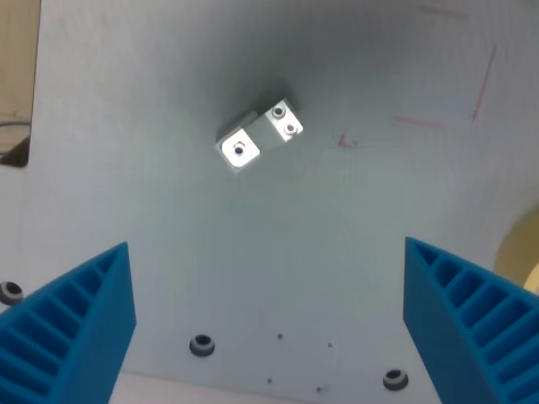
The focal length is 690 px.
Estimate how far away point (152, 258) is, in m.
0.46
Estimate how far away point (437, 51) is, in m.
0.42
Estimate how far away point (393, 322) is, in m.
0.48
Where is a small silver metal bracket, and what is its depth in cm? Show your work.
Location: (269, 130)
Edge pixels: (222, 154), (293, 113)
Size in pixels = sqrt((293 - 222)^2 + (154 - 113)^2) = 82 px
Actual size ≈ 5.1 cm
Depth = focal length * actual size / size in pixels = 690 * 5.1 / 82 = 42.9 cm
